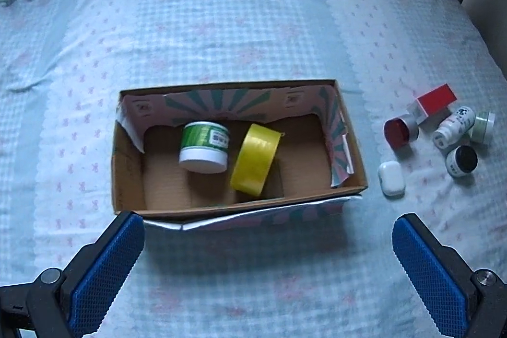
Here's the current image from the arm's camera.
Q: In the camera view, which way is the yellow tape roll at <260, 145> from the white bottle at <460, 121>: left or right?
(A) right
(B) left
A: B
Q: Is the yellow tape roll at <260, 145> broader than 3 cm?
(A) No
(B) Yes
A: B
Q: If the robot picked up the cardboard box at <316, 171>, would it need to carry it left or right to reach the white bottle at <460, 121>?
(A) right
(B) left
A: A
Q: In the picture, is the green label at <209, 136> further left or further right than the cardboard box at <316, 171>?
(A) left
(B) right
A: A
